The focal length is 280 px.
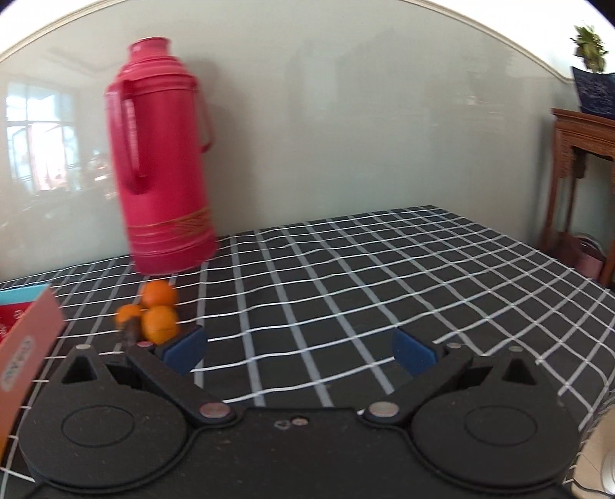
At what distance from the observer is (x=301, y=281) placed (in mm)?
345

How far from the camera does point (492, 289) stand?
0.932ft

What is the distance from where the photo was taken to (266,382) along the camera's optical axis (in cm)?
20.3

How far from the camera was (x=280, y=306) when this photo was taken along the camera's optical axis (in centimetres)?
29.7

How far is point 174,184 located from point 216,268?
132 mm

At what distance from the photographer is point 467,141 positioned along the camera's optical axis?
24.07 inches

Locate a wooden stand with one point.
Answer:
[580, 173]

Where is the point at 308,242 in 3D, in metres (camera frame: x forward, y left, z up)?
(0.458, -0.012, 0.027)

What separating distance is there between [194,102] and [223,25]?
0.21 m

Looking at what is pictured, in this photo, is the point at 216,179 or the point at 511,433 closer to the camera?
the point at 511,433

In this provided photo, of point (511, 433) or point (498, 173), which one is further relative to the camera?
point (498, 173)

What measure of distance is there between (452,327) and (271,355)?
6.65 inches

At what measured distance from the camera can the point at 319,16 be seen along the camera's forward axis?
0.42 metres

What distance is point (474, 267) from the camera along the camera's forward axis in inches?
13.27

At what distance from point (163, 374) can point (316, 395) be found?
0.15m

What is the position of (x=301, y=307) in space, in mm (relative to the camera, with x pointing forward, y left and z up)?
(295, -1, -50)

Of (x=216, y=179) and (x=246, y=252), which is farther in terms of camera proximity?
(x=216, y=179)

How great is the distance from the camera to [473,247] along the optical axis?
0.40 metres
